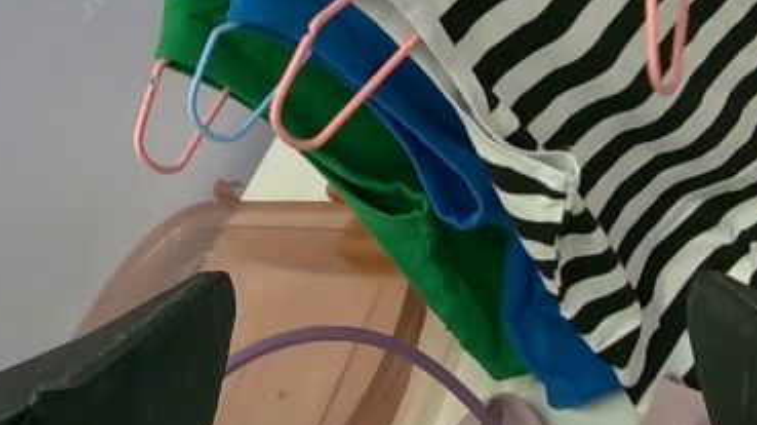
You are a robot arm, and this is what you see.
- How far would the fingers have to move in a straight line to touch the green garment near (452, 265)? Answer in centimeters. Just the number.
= 43.3
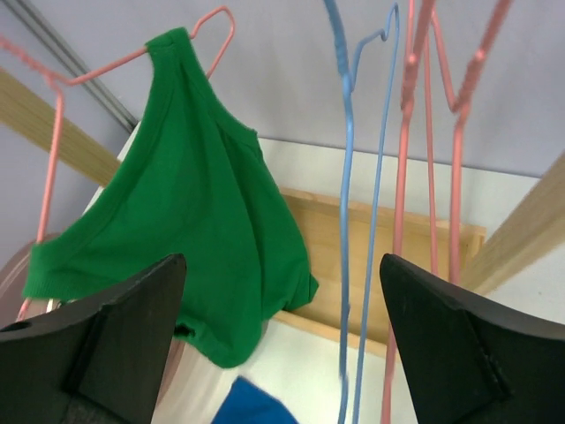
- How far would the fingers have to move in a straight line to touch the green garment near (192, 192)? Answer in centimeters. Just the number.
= 26.2
